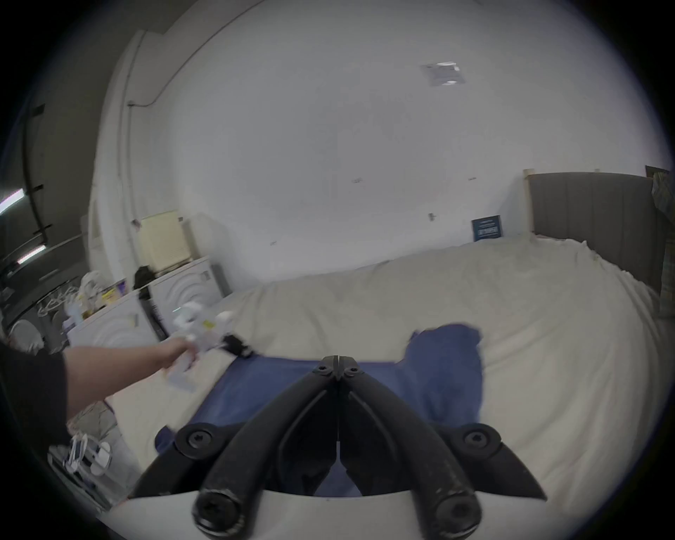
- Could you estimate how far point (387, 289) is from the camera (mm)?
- 694 mm.
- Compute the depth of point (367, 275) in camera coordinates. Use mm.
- 886 mm.
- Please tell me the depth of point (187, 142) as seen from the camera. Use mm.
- 1228 mm.
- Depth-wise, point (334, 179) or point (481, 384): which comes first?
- Point (481, 384).
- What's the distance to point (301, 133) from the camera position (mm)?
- 992 mm.
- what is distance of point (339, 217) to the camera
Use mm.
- 1103 mm.
